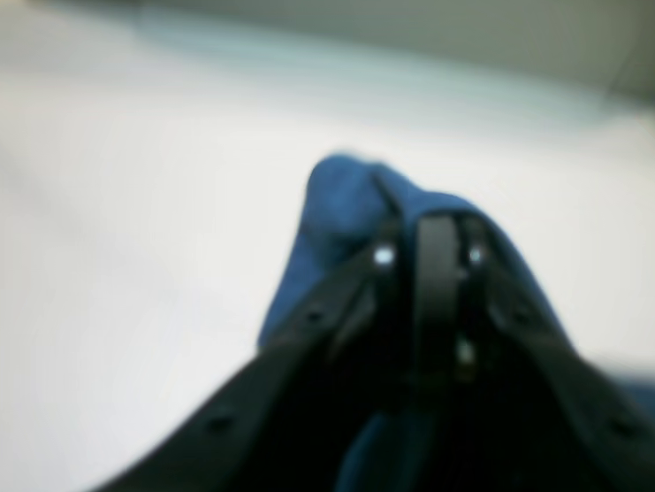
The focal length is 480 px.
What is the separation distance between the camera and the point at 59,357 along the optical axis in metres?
0.309

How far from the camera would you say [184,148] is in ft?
1.436

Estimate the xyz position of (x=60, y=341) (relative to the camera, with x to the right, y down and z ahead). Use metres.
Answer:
(-0.155, 0.057, 0.316)

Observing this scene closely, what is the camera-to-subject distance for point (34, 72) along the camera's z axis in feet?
1.600

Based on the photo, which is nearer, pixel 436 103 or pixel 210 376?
pixel 210 376

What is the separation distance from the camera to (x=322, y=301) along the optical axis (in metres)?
0.094

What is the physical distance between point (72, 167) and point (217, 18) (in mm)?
233

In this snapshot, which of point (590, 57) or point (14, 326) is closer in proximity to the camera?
point (14, 326)

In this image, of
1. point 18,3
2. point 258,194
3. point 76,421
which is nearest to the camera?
point 76,421

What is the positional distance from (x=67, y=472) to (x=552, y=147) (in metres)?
0.498

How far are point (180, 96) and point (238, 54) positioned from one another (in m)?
0.094

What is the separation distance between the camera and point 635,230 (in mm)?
423

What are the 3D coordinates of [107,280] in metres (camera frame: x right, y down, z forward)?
(-0.140, 0.024, 0.346)

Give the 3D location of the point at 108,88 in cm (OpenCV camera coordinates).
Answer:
(-19.0, -14.0, 48.1)

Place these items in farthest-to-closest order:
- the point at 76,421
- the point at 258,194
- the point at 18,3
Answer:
the point at 18,3 → the point at 258,194 → the point at 76,421

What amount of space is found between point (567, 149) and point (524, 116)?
0.216ft

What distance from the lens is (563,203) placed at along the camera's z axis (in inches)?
17.34

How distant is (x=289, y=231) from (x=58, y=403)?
0.591 feet

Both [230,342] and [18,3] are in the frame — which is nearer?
[230,342]

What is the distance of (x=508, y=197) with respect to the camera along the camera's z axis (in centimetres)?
43.6

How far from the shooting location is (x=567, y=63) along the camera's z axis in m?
0.537

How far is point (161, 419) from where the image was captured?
0.287 m

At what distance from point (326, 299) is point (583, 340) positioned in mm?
321
